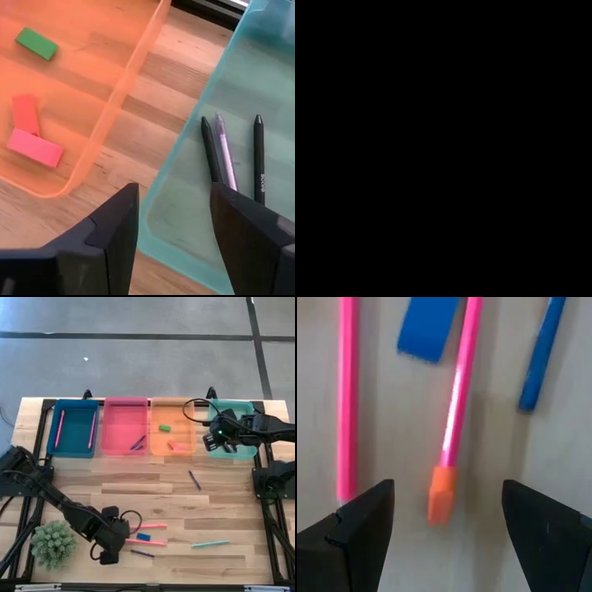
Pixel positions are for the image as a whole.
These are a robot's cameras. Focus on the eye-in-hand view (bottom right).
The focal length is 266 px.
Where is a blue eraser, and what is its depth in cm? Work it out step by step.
Pixel: (427, 329)
Opposite edges: (404, 317), (448, 331)
Apparent span = √((448 - 404)² + (331 - 317)²) = 46 px
Physical span ≈ 2.1 cm
Distance = focal length × physical span / apparent span = 266 × 2.1 / 46 = 12.1 cm
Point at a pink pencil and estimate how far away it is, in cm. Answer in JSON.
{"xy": [453, 420], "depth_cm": 12.1}
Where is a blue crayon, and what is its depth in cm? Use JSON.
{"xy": [542, 354], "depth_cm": 12.7}
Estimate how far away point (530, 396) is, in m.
0.126
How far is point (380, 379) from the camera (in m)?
0.121
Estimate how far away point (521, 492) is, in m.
0.092
